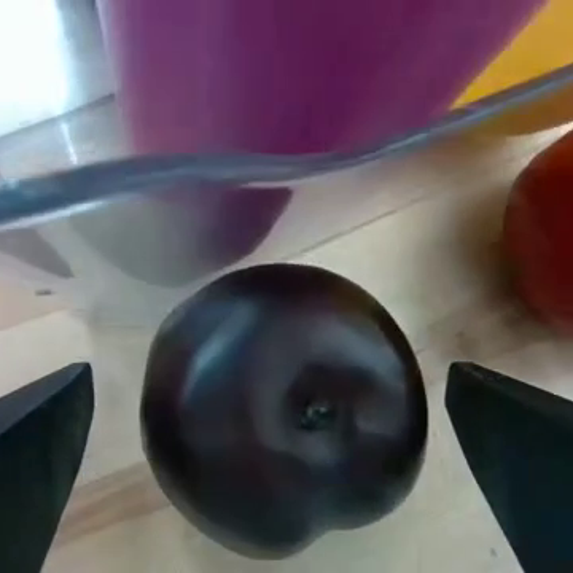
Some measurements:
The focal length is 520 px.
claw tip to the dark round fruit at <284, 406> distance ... 2.3 cm.
